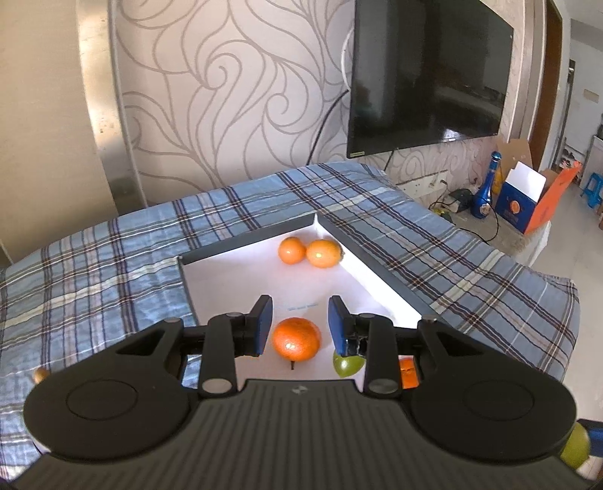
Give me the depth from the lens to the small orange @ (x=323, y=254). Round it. 30 centimetres
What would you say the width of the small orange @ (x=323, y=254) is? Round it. 4 centimetres
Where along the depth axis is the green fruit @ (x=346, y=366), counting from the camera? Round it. 20 centimetres
